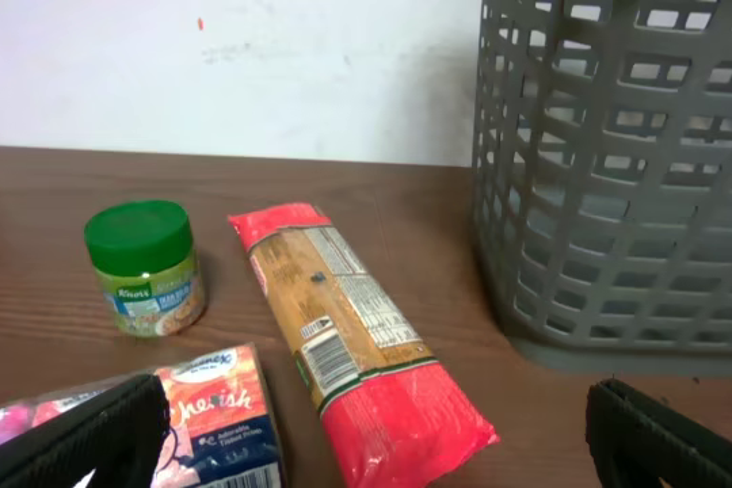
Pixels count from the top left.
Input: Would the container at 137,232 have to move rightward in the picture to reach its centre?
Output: yes
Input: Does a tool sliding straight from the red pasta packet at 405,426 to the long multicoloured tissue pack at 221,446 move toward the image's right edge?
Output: no
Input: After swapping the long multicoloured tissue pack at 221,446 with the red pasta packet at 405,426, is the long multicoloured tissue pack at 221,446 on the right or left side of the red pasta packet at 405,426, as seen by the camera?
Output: right
